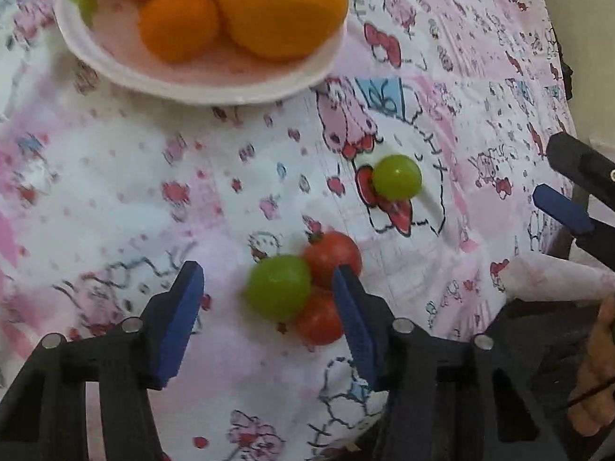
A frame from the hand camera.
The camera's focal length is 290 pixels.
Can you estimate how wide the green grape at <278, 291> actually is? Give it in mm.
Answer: about 30 mm
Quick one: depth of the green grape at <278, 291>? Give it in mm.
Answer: about 129 mm
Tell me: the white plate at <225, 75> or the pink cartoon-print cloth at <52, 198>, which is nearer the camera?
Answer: the pink cartoon-print cloth
